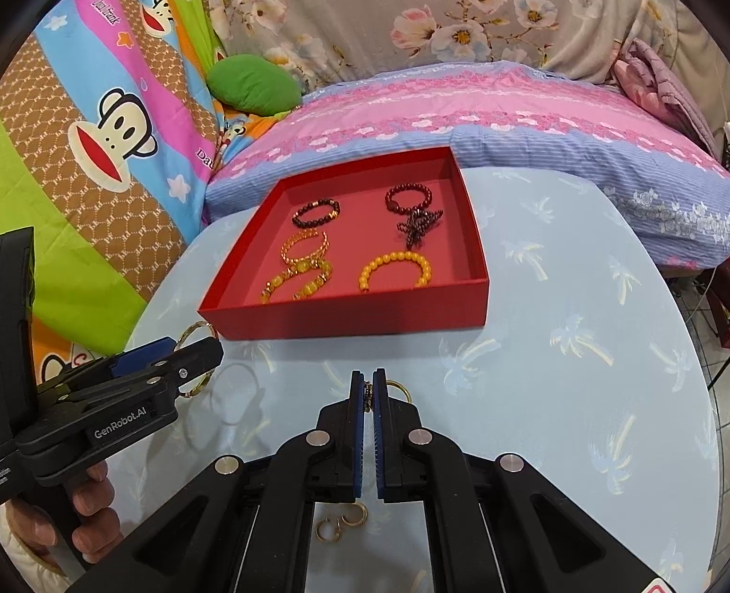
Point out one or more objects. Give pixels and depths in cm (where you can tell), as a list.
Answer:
- round pale-blue table [580,369]: 16.0 cm
- bangle [193,328]
- tray [349,317]: 21.2 cm
- small gold ring [368,396]

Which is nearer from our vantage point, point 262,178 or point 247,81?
point 262,178

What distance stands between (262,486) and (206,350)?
115 millimetres

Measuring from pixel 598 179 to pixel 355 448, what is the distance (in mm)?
502

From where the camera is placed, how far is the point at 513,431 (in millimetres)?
152

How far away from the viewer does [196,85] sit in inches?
22.21

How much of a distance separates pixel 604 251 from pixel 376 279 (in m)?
0.23

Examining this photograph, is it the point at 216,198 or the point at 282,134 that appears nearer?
the point at 216,198

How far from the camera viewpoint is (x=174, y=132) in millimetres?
460

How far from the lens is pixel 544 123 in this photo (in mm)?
379

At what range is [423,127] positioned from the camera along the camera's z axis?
1.441 ft

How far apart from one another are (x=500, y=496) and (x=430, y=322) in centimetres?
15.5

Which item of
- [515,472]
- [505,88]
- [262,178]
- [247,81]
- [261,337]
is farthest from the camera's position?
[247,81]

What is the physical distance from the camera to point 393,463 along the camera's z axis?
0.07m

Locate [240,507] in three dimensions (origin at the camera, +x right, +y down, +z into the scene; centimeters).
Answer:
(-3.2, 5.3, 5.5)

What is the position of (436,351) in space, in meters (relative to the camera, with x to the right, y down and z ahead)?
(0.052, 0.040, 0.206)

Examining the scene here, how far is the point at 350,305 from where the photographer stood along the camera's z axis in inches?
7.93

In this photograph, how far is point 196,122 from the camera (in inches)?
21.39
